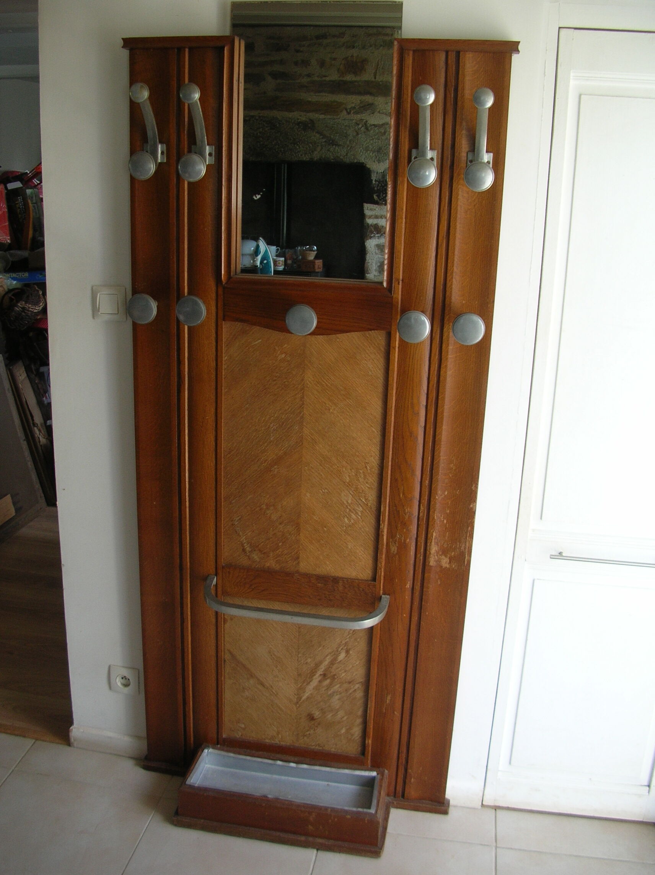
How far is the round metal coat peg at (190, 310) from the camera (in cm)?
204.6
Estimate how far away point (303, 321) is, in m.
1.980
